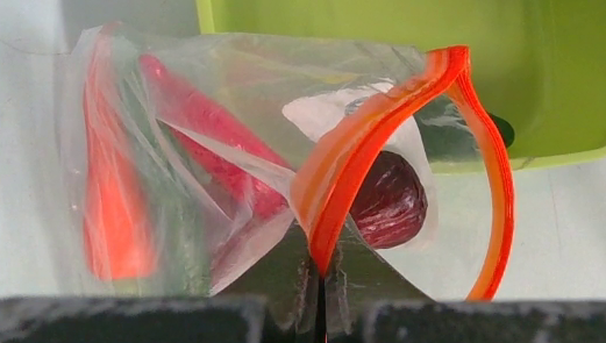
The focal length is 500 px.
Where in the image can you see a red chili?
(206,129)

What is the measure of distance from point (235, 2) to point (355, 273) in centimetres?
31.7

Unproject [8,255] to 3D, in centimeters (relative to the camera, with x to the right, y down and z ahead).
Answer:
(-17.4, 4.9, 30.8)

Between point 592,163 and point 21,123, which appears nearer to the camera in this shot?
point 21,123

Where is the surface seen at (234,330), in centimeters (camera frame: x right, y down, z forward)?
(-0.5, 1.1, 3.5)

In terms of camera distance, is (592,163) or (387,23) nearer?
(387,23)

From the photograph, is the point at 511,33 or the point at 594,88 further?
the point at 511,33

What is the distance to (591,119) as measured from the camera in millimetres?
410

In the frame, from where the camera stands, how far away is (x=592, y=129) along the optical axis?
403 millimetres

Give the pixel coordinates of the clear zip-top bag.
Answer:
(218, 88)

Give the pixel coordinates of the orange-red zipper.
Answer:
[380,135]

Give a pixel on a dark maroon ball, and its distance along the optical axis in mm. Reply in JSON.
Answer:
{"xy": [390, 199], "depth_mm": 233}

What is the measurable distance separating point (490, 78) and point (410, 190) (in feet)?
0.843

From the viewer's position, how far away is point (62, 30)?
0.328m

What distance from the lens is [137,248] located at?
289 millimetres

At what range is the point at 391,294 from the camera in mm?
82

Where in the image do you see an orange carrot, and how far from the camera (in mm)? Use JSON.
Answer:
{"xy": [113, 205], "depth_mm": 288}

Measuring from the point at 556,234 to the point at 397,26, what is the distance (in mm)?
244

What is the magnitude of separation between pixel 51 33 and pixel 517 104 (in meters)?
0.381

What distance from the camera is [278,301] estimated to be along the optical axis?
0.256 ft

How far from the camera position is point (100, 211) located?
0.293m

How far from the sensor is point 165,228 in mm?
282
